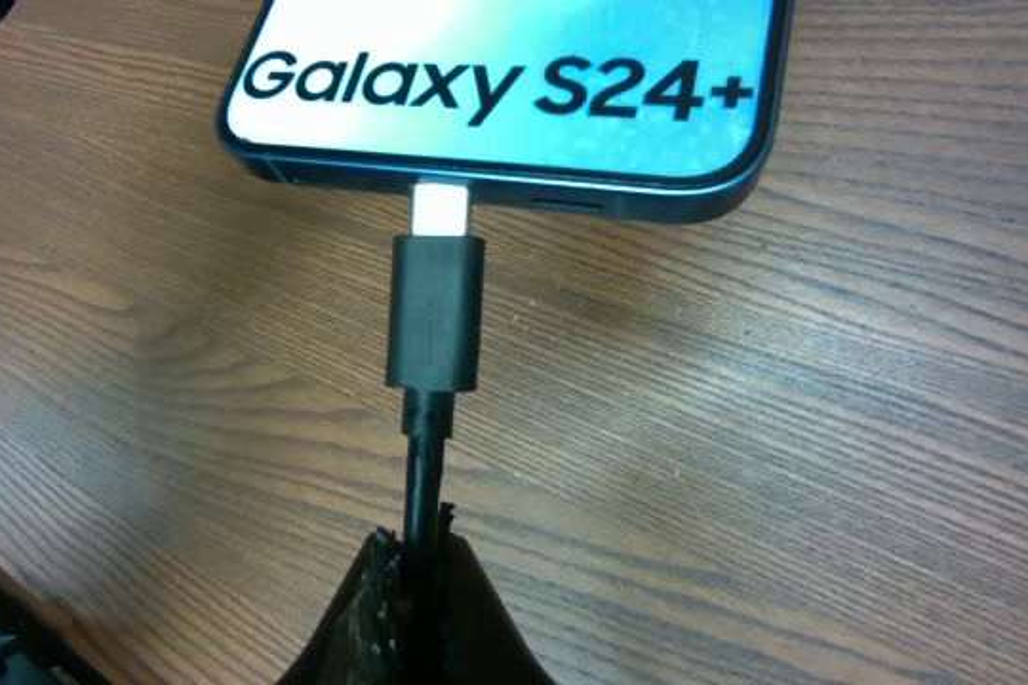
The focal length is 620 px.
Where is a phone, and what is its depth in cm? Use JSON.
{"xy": [583, 105], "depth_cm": 8.6}
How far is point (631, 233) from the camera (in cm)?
28.4
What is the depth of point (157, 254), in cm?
39.3
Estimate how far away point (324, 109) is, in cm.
9.6
